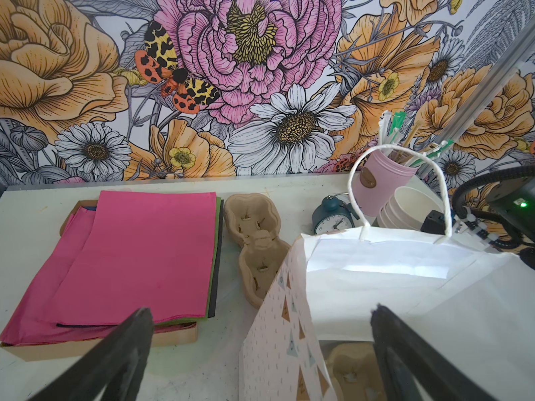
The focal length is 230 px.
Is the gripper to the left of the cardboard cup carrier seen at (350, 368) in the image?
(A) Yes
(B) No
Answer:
(A) Yes
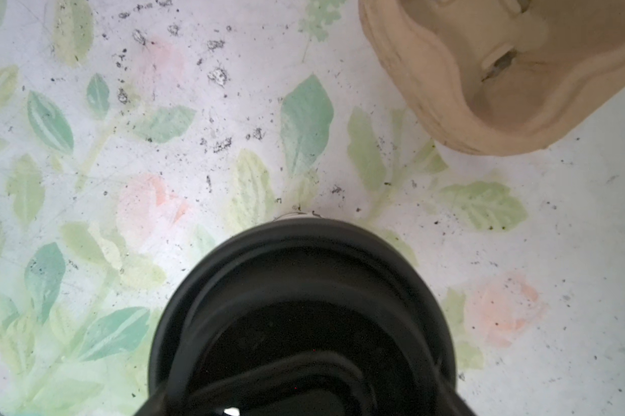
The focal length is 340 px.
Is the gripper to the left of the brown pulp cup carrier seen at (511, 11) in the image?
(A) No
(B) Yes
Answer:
(B) Yes
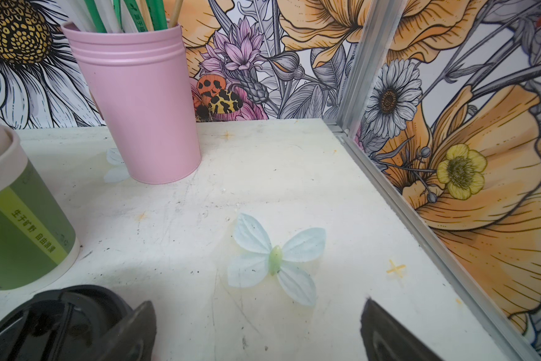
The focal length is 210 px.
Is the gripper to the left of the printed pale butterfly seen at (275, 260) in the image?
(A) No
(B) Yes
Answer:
(B) Yes
